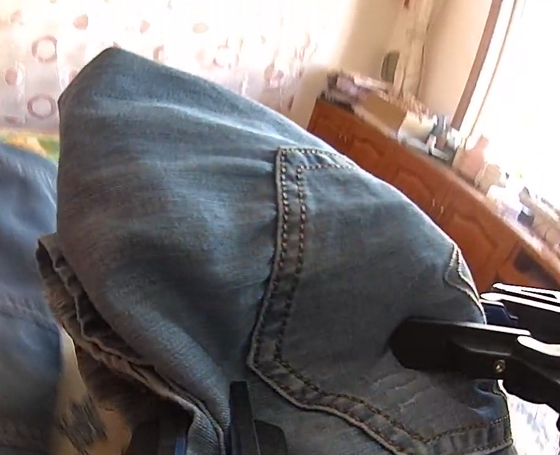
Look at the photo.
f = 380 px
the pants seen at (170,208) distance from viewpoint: 97 mm
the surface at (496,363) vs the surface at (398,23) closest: The surface at (496,363)
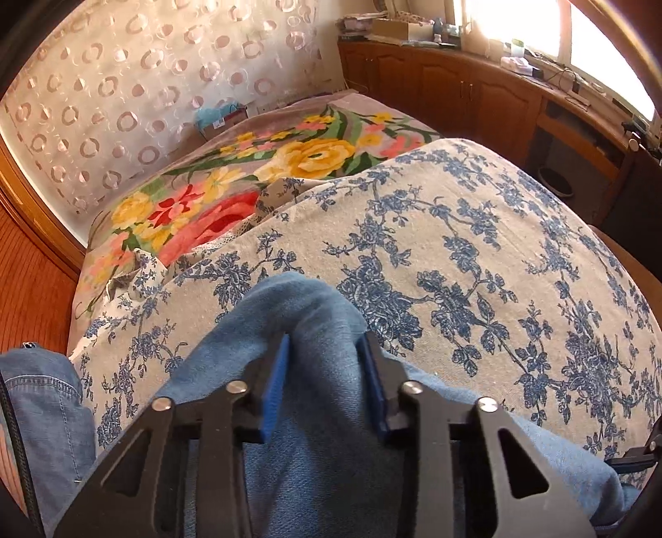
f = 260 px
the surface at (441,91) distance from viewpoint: 943 mm
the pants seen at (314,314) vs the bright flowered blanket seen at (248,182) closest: The pants
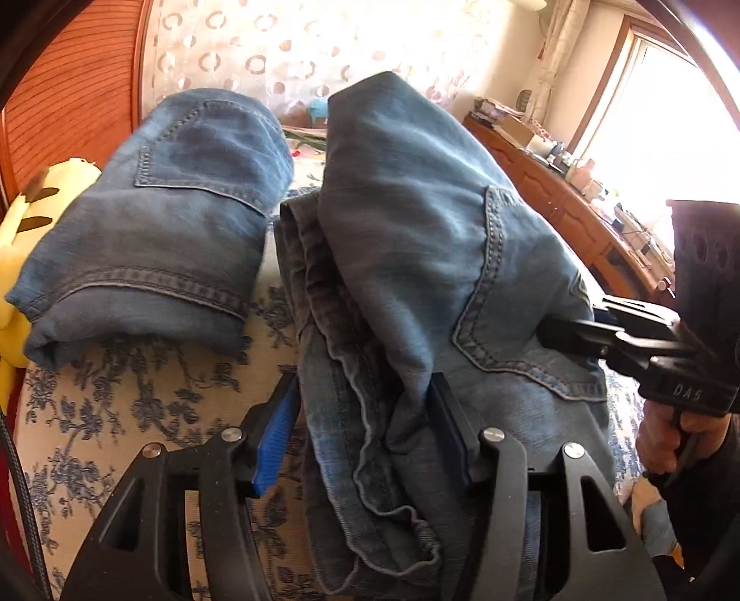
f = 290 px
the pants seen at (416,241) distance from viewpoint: 102 mm
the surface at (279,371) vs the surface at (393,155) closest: The surface at (393,155)
